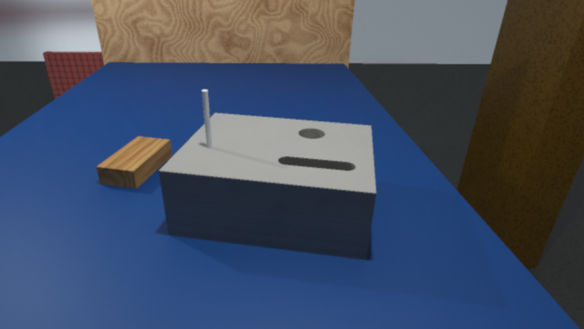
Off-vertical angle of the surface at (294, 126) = 90°
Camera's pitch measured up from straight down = 62°
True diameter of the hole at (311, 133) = 2.7 cm
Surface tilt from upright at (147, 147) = 90°
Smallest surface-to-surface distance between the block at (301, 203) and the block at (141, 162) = 6.4 cm
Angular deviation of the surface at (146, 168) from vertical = 0°
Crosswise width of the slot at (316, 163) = 1.6 cm
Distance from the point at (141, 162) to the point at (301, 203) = 20.7 cm
